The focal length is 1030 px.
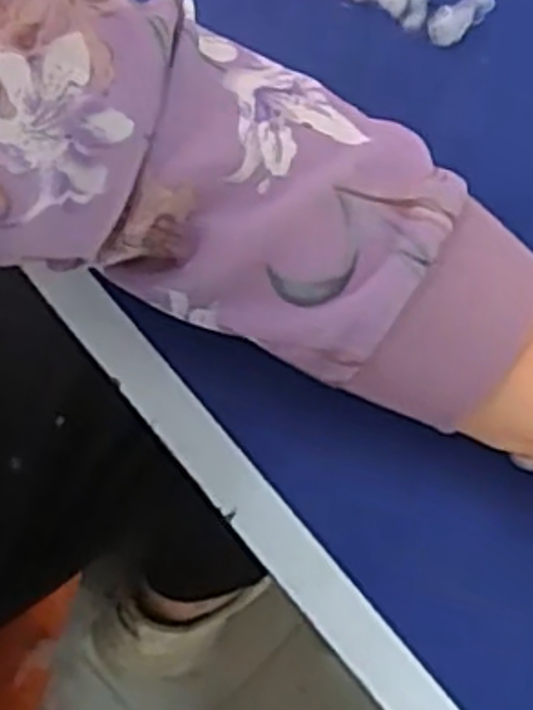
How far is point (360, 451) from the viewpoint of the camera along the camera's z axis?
0.37 metres

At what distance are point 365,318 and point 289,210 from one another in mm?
43

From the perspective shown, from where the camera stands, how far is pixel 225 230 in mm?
337

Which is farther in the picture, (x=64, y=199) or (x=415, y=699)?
(x=415, y=699)

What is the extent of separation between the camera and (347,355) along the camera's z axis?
34.0cm

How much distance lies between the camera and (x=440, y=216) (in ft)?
1.07

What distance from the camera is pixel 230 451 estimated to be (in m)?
0.39

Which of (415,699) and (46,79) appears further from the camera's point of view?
(415,699)

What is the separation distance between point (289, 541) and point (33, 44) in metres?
0.19

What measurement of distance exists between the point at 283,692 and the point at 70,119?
67.2 cm

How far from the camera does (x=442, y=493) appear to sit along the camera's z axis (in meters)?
0.36

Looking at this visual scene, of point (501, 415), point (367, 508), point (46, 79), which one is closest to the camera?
point (46, 79)

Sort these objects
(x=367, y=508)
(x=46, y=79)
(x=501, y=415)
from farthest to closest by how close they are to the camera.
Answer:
(x=367, y=508)
(x=501, y=415)
(x=46, y=79)

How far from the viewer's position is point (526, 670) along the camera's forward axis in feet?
1.17

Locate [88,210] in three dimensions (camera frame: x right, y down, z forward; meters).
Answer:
(-0.056, -0.046, 0.328)

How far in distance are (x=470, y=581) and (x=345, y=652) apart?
0.05 meters

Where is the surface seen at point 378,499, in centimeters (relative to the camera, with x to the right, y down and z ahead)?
(4.0, 5.0, 37.1)

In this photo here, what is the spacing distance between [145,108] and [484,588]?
0.649 feet

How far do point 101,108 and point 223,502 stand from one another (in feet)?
0.48

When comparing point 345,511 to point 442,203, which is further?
point 345,511

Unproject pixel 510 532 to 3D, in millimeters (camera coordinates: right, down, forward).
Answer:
(84, 61, 360)

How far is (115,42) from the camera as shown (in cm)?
32.3

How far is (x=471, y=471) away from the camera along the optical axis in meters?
0.36
